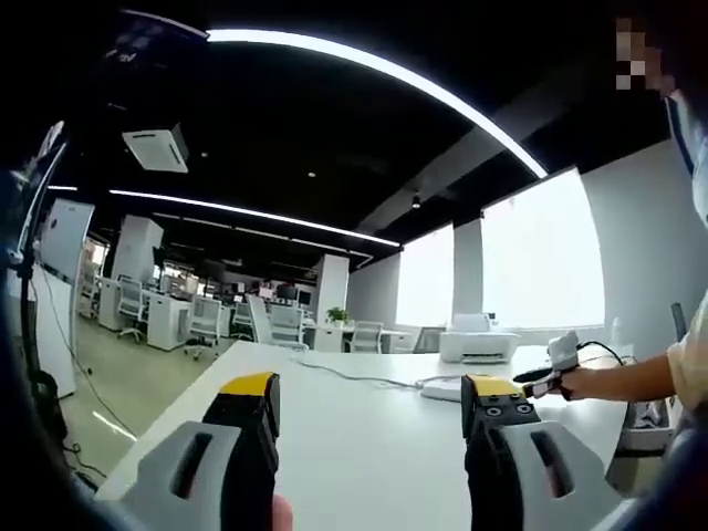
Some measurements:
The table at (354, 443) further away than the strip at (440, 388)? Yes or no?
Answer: no
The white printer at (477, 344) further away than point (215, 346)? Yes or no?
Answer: no
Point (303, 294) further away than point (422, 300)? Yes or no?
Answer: yes
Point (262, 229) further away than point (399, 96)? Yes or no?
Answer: yes
